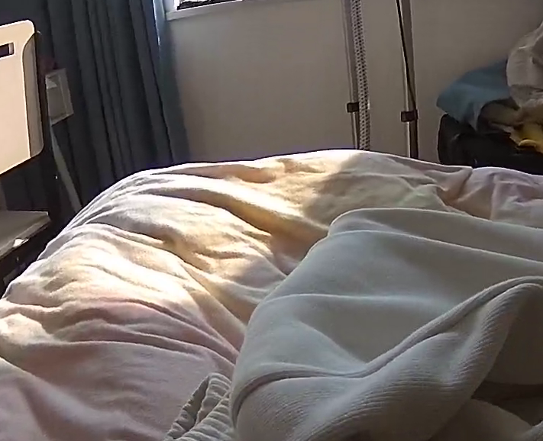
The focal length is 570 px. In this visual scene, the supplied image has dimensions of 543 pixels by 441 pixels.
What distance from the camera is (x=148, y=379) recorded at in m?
0.305

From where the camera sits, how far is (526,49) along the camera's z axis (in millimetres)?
1314

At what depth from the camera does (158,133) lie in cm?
178.2

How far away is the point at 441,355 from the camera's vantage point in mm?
133

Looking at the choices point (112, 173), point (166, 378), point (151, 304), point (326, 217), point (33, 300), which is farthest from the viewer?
point (112, 173)

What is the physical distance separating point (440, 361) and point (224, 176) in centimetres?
47.0

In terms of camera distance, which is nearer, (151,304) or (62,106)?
(151,304)

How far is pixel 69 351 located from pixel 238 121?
151.8 centimetres

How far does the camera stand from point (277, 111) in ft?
5.818

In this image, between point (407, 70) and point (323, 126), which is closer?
point (407, 70)

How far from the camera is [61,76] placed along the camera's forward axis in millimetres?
1659

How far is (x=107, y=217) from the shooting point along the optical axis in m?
0.540

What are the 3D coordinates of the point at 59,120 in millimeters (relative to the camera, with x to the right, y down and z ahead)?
(-689, -349, 1774)

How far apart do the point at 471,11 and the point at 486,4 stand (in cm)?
5.2

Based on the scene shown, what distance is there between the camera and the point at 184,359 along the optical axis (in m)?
0.319

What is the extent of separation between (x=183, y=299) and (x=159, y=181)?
8.71 inches

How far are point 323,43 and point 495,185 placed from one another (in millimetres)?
1254

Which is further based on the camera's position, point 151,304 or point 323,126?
point 323,126

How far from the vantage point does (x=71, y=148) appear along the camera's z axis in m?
1.843

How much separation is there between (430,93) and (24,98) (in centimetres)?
112.0

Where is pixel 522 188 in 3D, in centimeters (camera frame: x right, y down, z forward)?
(24.0, -3.9, 51.8)

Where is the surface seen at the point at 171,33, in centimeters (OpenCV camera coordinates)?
(-32.2, -60.4, 174.5)

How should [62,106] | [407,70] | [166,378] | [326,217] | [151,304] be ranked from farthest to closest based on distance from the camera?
[62,106] → [407,70] → [326,217] → [151,304] → [166,378]
